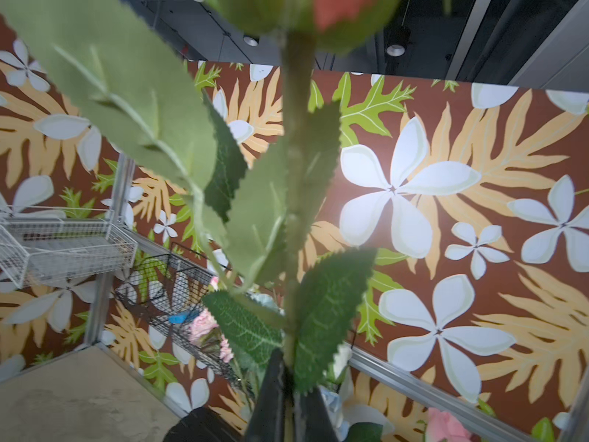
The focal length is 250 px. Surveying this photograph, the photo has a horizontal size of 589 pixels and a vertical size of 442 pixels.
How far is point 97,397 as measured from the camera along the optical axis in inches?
26.43

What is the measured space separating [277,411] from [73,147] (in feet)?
2.979

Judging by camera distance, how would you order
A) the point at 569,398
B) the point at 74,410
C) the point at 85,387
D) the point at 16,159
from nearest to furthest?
the point at 569,398
the point at 16,159
the point at 74,410
the point at 85,387

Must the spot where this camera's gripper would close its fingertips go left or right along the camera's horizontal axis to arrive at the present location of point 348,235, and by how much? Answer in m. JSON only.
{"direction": "right", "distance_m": 0.121}

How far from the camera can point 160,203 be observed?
778 mm

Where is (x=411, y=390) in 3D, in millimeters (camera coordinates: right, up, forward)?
(229, -308, 492)

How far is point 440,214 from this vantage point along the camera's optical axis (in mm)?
494

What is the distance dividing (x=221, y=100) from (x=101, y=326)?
2.810 ft

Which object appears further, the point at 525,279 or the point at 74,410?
the point at 74,410

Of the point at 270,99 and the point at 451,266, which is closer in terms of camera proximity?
the point at 451,266

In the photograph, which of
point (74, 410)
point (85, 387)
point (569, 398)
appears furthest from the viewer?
point (85, 387)

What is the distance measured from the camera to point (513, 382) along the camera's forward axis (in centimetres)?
45.5

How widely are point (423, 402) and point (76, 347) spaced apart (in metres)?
1.086

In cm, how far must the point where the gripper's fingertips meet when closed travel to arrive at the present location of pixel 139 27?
10.5

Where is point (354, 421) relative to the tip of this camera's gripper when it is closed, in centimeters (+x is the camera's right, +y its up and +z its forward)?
(13.5, -36.6, 46.4)

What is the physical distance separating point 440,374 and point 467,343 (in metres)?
0.080

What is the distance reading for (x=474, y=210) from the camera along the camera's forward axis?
18.69 inches

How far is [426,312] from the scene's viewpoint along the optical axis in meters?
0.504

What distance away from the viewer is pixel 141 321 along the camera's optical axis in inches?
32.18

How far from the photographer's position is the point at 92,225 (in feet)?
2.505

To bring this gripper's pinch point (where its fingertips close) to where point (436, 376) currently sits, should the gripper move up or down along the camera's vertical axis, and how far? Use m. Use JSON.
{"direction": "down", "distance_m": 0.235}

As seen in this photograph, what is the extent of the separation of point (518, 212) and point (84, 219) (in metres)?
1.101

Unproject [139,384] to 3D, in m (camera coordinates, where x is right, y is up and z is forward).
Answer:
(-0.479, -0.471, 0.752)

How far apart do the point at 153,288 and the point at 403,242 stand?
753 millimetres

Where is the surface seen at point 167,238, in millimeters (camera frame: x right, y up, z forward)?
(-400, -52, 768)

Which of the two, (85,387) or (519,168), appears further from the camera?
(85,387)

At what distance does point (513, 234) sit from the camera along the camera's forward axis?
0.455m
